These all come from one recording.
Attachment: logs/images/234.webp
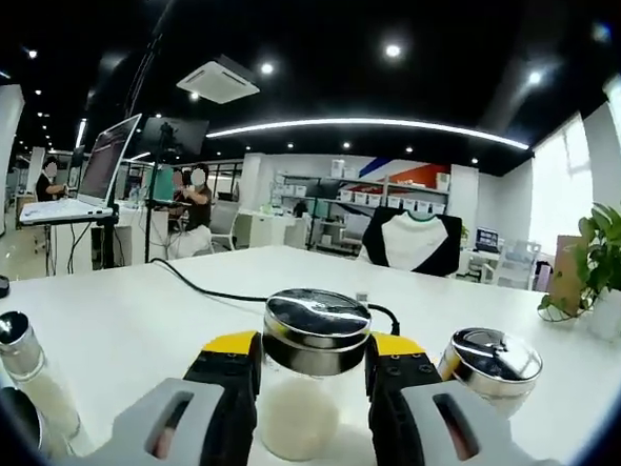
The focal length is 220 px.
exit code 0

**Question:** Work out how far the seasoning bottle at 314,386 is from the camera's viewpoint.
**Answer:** Somewhere near 186 mm.

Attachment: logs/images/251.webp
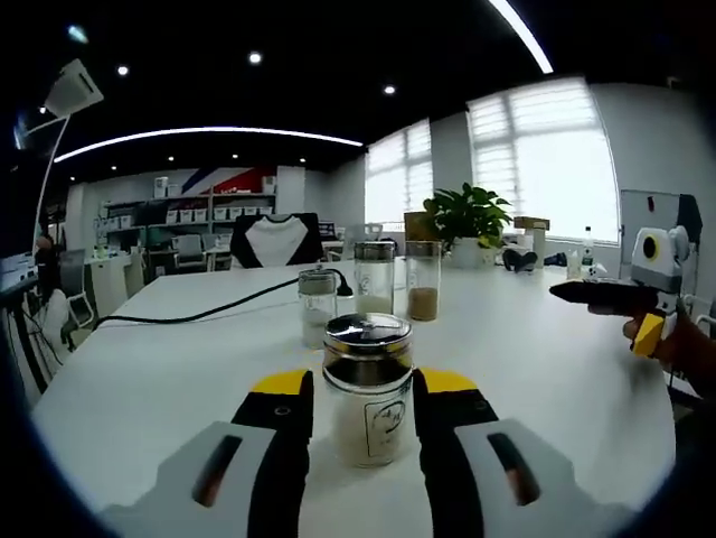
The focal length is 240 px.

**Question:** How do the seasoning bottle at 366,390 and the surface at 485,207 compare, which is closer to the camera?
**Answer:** The seasoning bottle at 366,390, it seems.

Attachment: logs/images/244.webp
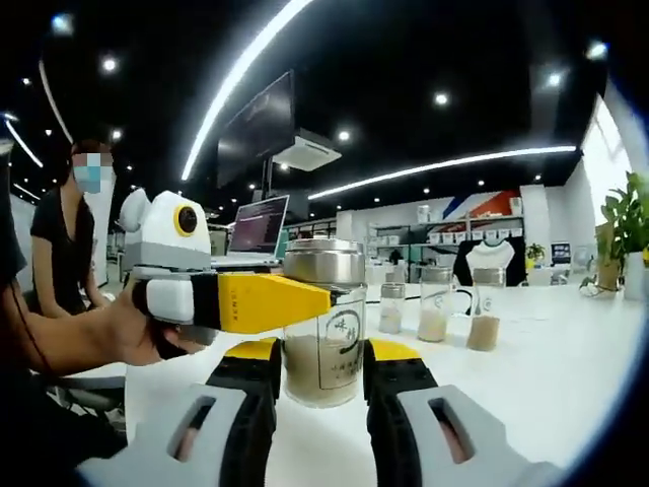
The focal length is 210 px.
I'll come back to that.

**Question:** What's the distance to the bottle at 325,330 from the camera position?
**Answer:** 93 mm.

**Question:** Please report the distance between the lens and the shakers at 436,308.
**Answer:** It's roughly 291 mm from the lens.

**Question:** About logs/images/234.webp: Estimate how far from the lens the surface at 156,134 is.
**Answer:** The camera is 1387 mm from the surface at 156,134.

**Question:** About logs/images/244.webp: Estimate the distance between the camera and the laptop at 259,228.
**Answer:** The laptop at 259,228 sits about 819 mm away.

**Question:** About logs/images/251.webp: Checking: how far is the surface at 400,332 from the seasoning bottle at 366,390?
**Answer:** My estimate is 32 mm.

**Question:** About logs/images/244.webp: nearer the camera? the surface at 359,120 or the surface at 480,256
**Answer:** The closer one is the surface at 480,256.

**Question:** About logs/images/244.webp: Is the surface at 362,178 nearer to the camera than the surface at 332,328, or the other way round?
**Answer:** Going with the surface at 332,328.

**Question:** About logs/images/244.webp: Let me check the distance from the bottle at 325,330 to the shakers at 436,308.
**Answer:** My estimate is 274 mm.

